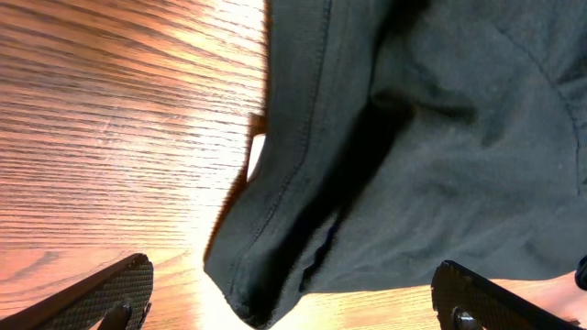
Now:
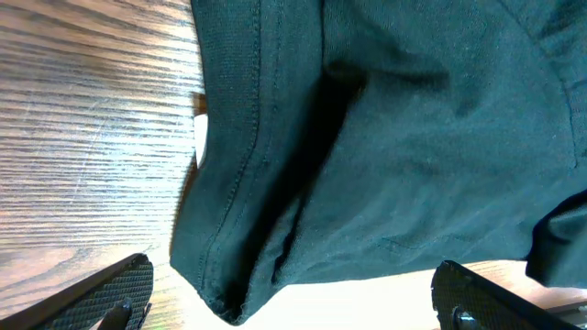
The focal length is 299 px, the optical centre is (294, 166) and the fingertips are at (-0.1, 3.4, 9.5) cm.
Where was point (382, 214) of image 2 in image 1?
[407, 229]
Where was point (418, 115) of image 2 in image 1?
[450, 144]
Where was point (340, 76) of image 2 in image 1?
[385, 106]
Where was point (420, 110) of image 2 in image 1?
[453, 140]
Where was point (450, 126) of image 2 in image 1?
[474, 155]
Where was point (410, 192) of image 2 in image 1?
[432, 210]
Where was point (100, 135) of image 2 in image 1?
[164, 147]
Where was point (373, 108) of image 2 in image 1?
[417, 137]
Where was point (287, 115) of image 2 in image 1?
[333, 137]
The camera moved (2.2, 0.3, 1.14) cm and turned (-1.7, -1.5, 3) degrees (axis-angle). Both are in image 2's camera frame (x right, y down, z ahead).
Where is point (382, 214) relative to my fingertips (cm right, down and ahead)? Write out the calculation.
Same point in image 1: (407, 229)
Lens distortion: small
Corrected for the turn = (407, 229) rotated by (1.7, 1.5, -3) degrees = (418, 214)
Shift in x = 418 − 382 = 36 px
Pixels from centre = 418 − 294 = 124 px
Depth = (focal length × move right − pixels from centre × move ahead) / shift = (299 × 2.2 − 124 × 1.14) / 36 = (657.8 − 141.36) / 36 = 516.44 / 36 = 14.3 cm
Right of the camera = (x − centre x) × depth / focal length = (382 − 294) × 14.3 / 299 = 4.2 cm
Down from the camera = (y − centre y) × depth / focal length = (214 − 166) × 14.3 / 299 = 2.3 cm
Offset = (right, down, depth) − fingertips = (4.2, 2.3, 14.3) − (-0.1, 3.4, 9.5) = (4.3, -1.1, 4.8) cm
Between the fingers? no
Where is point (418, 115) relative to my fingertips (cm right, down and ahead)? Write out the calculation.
Same point in image 1: (450, 144)
Lens distortion: small
Corrected for the turn = (450, 144) rotated by (1.7, 1.5, -3) degrees = (459, 126)
Shift in x = 459 − 418 = 41 px
Pixels from centre = 459 − 294 = 165 px
Depth = (focal length × move right − pixels from centre × move ahead) / shift = (299 × 2.2 − 165 × 1.14) / 41 = (657.8 − 188.1) / 41 = 469.7 / 41 = 11.5 cm
Right of the camera = (x − centre x) × depth / focal length = (418 − 294) × 11.5 / 299 = 4.8 cm
Down from the camera = (y − centre y) × depth / focal length = (115 − 166) × 11.5 / 299 = -2.0 cm
Offset = (right, down, depth) − fingertips = (4.8, -2.0, 11.5) − (-0.1, 3.4, 9.5) = (4.9, -5.4, 2.0) cm
Between the fingers? no
